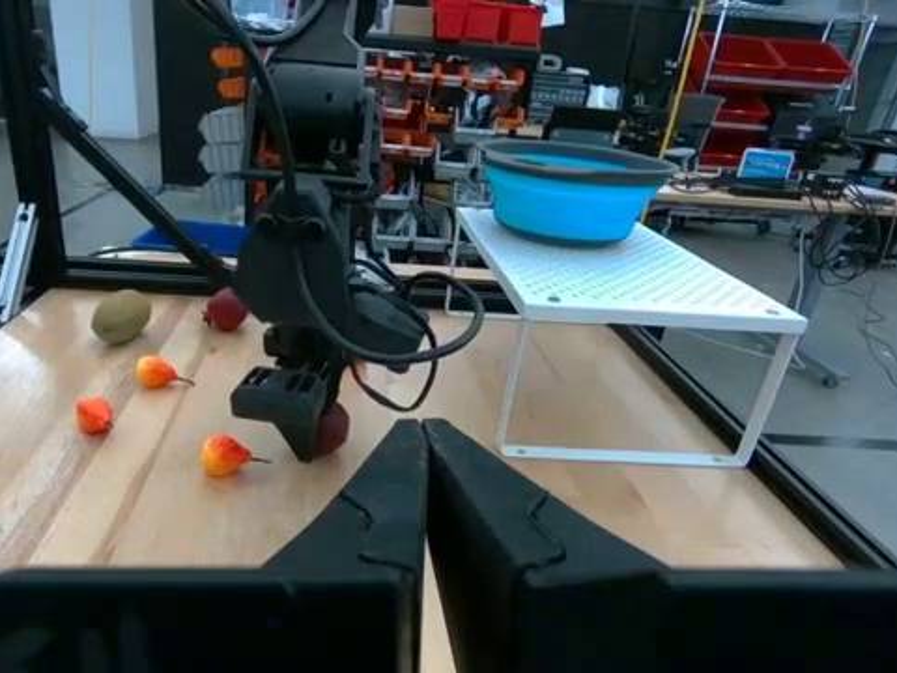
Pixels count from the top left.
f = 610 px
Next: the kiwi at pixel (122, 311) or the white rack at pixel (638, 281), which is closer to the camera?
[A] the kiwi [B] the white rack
[B] the white rack
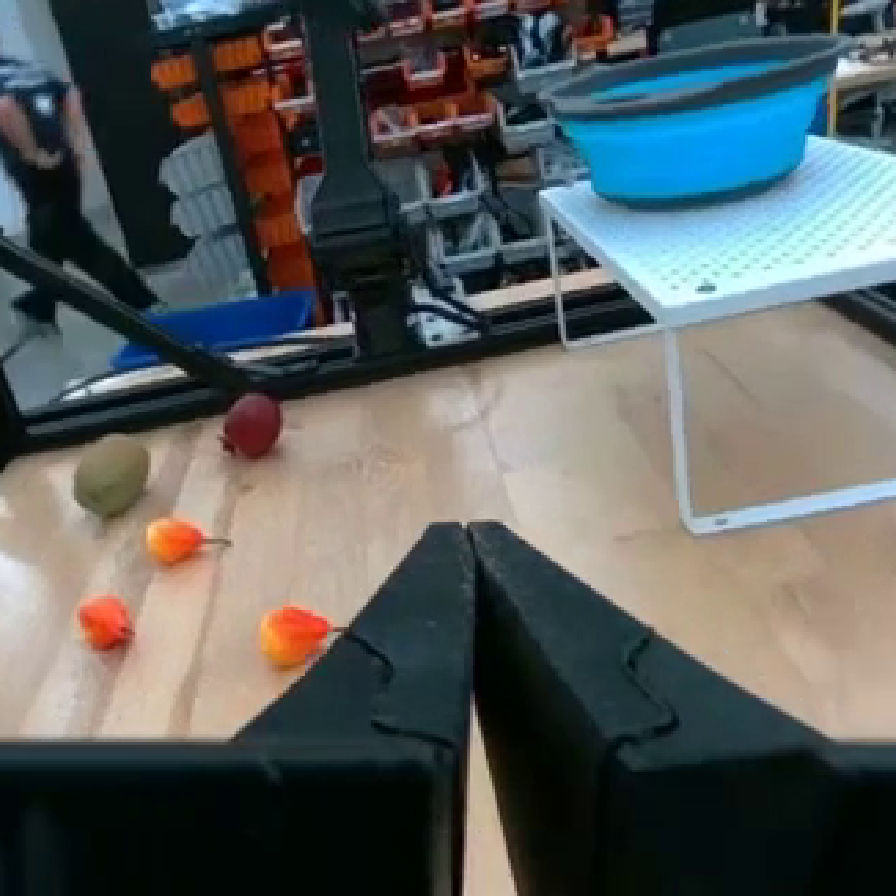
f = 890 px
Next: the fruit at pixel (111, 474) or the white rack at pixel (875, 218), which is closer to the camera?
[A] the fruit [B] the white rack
[B] the white rack
